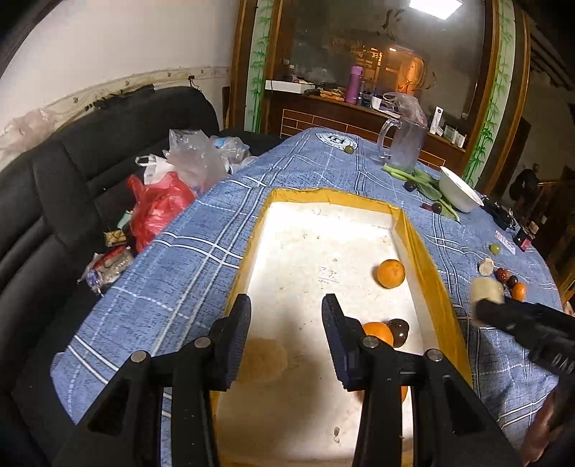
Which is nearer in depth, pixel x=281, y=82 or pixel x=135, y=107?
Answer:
pixel x=135, y=107
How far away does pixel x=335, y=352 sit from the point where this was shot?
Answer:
3.3 in
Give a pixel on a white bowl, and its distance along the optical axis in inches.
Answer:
x=460, y=189, 14.3 in
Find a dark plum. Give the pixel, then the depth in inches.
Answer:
x=399, y=331, 6.5 in
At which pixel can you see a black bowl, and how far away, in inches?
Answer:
no black bowl in this image
